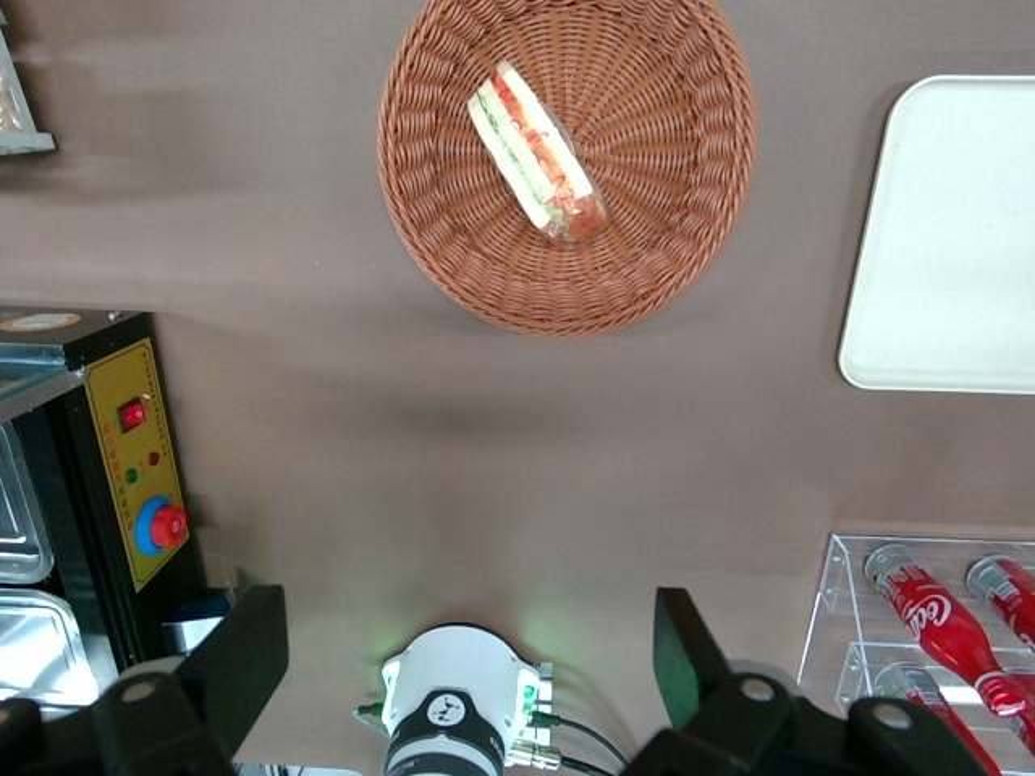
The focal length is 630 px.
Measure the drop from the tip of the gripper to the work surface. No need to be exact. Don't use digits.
Forty-five centimetres
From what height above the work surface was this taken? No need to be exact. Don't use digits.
Fifty-eight centimetres
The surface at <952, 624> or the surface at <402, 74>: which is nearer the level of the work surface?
The surface at <402, 74>
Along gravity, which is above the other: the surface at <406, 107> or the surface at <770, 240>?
The surface at <406, 107>
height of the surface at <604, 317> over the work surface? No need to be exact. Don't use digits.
Five centimetres
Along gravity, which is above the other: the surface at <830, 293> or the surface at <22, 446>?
The surface at <22, 446>
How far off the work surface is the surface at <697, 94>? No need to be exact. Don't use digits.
Two centimetres
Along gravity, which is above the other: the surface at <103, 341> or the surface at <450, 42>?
The surface at <103, 341>
